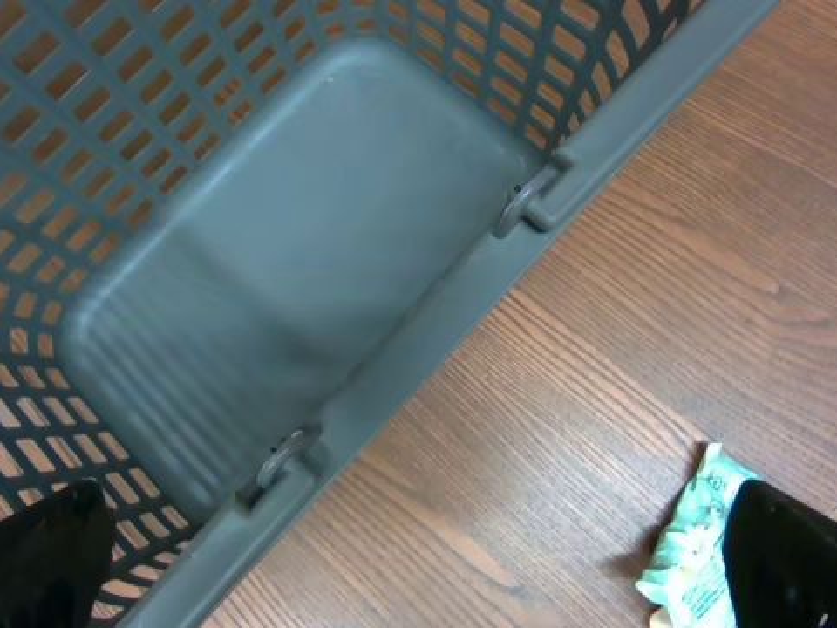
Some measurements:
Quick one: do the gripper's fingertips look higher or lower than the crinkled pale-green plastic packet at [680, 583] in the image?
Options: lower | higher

higher

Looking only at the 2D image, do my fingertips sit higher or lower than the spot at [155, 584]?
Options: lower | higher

higher

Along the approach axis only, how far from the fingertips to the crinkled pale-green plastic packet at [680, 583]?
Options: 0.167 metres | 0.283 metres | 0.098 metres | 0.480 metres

0.167 metres

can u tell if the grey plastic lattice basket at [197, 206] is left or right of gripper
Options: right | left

left

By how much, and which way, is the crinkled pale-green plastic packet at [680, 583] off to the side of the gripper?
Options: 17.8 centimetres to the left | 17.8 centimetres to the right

17.8 centimetres to the right

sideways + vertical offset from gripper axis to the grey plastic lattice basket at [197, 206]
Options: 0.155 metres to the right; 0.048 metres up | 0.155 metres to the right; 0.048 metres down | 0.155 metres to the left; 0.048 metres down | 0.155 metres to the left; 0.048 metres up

0.155 metres to the left; 0.048 metres down

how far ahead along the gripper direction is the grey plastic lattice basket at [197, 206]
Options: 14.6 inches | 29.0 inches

14.6 inches

